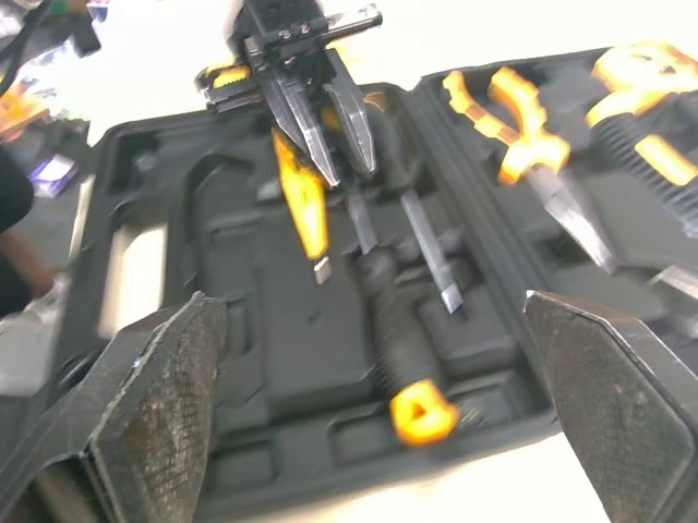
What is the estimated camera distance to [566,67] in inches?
11.07

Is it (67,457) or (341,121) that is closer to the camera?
(67,457)

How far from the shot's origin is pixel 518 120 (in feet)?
0.83

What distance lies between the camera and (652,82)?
26.3 centimetres

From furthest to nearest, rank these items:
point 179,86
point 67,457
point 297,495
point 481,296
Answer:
point 179,86, point 481,296, point 297,495, point 67,457

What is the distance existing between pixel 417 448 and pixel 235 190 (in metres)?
0.17

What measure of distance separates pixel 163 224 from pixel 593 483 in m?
0.20

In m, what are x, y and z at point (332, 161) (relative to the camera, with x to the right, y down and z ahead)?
(-0.010, -0.057, 0.236)

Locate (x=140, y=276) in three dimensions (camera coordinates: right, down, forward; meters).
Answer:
(-0.106, 0.006, 0.213)

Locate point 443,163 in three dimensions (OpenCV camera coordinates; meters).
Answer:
(0.048, -0.053, 0.223)

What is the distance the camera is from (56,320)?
17.2cm

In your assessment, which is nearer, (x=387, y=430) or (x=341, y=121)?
(x=387, y=430)

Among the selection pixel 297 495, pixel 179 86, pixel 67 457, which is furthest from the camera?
pixel 179 86

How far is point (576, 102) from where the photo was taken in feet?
0.84

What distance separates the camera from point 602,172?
227 millimetres

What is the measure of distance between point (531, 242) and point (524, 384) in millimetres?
66

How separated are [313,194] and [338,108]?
0.163 feet

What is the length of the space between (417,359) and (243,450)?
0.241 feet

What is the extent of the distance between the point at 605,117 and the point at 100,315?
280 mm

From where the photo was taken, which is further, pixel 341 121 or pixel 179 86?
pixel 179 86

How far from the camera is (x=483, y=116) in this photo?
0.26 meters

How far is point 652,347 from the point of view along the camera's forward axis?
6.5cm

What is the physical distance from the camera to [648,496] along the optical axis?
0.197 ft
